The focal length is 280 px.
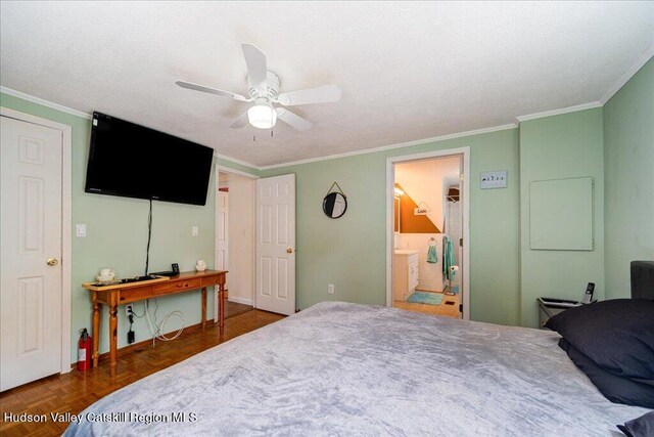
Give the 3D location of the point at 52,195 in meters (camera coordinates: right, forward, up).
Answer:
(-2.34, 2.35, 0.19)

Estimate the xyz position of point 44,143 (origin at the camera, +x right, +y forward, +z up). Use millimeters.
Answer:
(-2374, 2312, 627)

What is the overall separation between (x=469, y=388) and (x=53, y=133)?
3458mm

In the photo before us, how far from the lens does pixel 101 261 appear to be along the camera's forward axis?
2.67 meters

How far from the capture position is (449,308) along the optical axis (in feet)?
14.5

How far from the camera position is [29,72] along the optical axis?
188 centimetres

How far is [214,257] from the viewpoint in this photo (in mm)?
3760

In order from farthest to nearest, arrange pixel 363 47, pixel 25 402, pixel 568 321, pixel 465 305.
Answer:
pixel 465 305
pixel 25 402
pixel 363 47
pixel 568 321

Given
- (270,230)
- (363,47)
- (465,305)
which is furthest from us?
(270,230)

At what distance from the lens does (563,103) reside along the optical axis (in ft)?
7.65

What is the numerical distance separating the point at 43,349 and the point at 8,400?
37cm

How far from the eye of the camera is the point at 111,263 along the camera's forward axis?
2740 mm

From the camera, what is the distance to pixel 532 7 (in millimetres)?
1321

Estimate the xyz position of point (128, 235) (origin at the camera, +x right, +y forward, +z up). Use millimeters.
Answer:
(-2079, 2879, -182)

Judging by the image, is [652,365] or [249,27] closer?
[652,365]

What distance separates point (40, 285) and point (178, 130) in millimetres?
1812

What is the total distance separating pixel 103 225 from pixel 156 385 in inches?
92.4

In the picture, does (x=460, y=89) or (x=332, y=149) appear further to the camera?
(x=332, y=149)

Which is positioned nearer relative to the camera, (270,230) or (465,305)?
(465,305)

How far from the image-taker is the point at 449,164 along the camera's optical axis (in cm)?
466

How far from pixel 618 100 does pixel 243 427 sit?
311 centimetres

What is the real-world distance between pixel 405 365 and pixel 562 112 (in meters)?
2.67

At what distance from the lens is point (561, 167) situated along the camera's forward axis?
2473 millimetres
